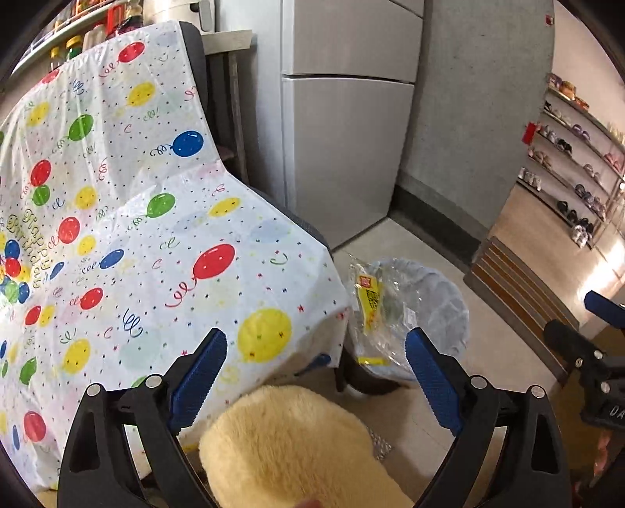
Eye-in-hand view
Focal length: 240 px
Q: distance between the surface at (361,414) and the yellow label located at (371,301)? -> 344 millimeters.
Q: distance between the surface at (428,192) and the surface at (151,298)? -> 1005 millimeters.
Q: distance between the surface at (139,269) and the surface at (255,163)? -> 526 millimeters.
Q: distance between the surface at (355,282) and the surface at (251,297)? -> 250 millimeters.
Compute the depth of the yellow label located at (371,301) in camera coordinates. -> 420 millimeters.
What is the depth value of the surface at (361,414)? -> 536 millimeters.
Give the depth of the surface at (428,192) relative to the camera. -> 897 millimeters.
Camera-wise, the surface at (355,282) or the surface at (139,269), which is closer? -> The surface at (139,269).
